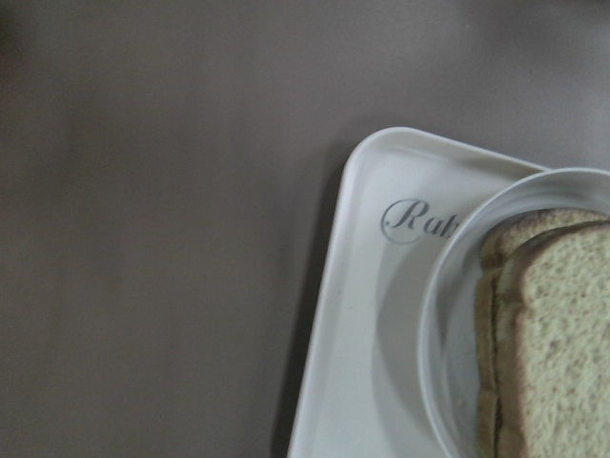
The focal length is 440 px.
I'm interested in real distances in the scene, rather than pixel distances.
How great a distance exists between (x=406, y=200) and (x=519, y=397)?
115mm

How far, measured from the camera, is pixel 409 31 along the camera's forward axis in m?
0.261

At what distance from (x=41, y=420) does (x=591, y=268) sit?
27.8cm

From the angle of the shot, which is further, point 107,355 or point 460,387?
point 460,387

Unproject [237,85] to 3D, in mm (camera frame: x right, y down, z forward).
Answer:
(-36, -78, 236)

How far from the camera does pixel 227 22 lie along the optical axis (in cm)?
23.5

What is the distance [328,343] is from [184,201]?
0.352 ft

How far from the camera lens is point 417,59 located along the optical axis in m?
0.261

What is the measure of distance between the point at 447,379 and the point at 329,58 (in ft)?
0.617

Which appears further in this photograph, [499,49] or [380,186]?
[499,49]

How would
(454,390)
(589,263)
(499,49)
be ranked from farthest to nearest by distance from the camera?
1. (499,49)
2. (454,390)
3. (589,263)

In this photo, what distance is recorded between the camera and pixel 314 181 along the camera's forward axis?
0.799 feet

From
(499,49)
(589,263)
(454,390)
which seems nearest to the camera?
(589,263)

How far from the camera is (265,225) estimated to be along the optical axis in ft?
0.776

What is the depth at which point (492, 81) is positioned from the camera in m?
0.273

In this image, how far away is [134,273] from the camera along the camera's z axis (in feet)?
0.733

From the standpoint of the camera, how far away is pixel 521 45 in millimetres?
279

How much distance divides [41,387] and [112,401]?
34mm

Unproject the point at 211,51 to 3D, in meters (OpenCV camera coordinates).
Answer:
(-0.050, -0.095, 0.233)

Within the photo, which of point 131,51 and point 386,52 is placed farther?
point 386,52

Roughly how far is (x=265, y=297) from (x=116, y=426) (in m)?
0.096

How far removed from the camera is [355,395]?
24.4cm

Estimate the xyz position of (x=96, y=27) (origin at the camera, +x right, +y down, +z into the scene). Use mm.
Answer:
(-105, -103, 222)
